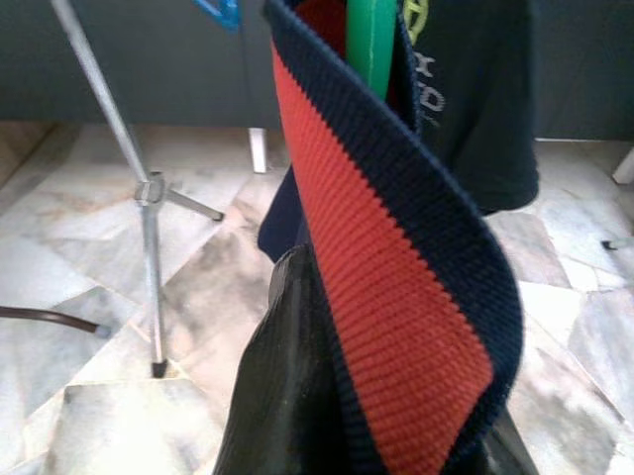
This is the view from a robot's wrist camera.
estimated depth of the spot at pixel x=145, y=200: 688 mm.
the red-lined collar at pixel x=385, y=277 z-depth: 56 mm.
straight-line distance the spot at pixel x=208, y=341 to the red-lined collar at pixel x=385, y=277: 829 mm.
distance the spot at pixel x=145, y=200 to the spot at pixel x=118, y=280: 320 mm.
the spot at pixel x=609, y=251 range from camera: 1002 mm.
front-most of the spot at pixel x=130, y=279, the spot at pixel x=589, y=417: The spot at pixel x=589, y=417.
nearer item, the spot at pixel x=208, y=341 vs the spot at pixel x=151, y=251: The spot at pixel x=151, y=251.
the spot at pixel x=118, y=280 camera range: 912 mm.
